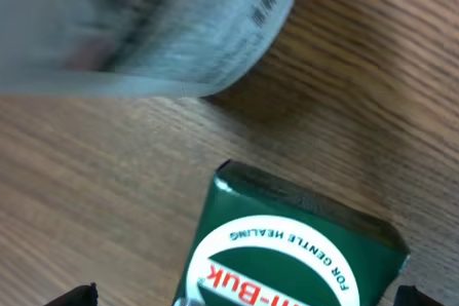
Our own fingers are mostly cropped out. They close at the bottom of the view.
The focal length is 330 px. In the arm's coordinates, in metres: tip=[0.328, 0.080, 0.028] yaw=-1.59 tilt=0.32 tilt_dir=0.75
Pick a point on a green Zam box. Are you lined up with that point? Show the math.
Green Zam box: at (298, 260)
Where the gripper would land: (252, 284)
Error right in the picture ≈ 0.014 m
Error up in the picture ≈ 0.010 m
Picture right, in the arm's axes = (cos(yaw), sin(yaw)) = (cos(-1.59), sin(-1.59)) = (-0.019, -1.000)
Picture up, in the arm's axes = (-sin(yaw), cos(yaw)) = (1.000, -0.019)
Move = error right × picture right + error up × picture up = 0.014 × (-0.019, -1.000) + 0.010 × (1.000, -0.019) = (0.010, -0.014) m
Target = tip + move = (0.328, 0.080) + (0.010, -0.014) = (0.338, 0.066) m
Distance to move = √(0.010² + (-0.014)²) = 0.017 m
Lined up (within 0.02 m)? 0.017 < 0.02, so yes
